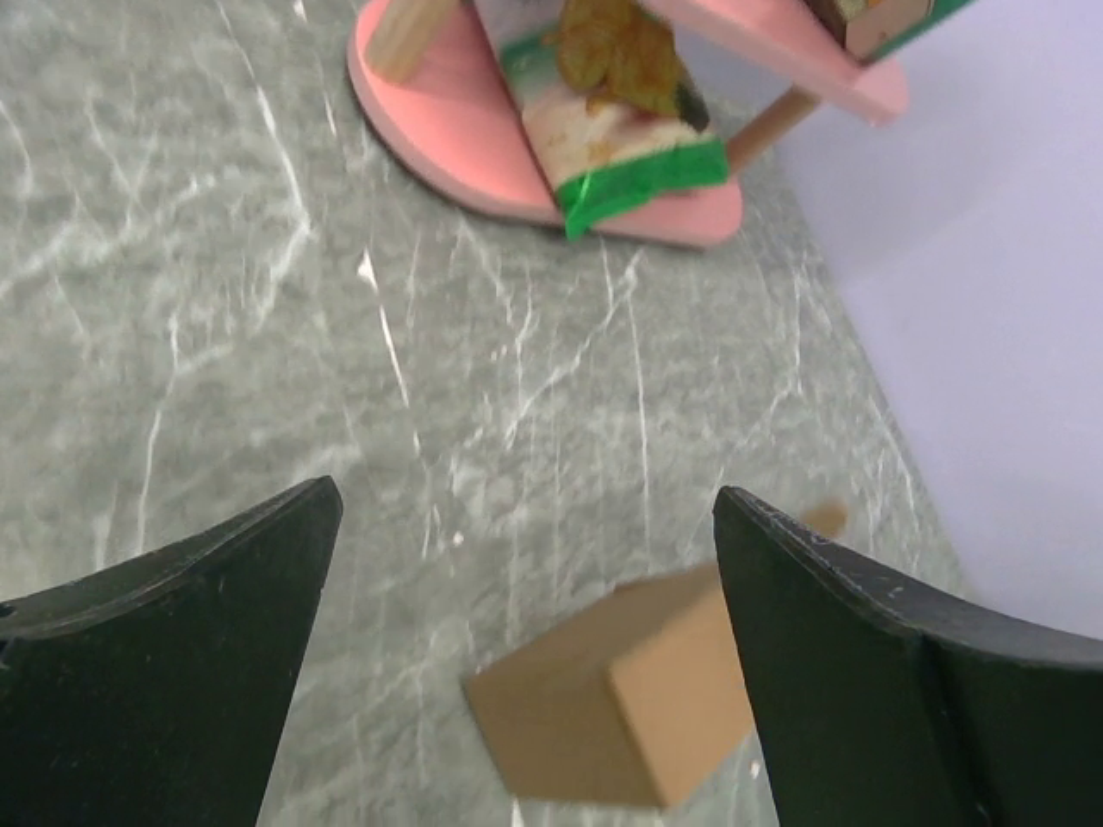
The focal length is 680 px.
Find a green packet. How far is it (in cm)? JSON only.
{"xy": [614, 116], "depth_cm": 44.4}
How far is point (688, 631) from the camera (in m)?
0.276
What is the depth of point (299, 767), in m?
0.271
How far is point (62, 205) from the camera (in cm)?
29.9
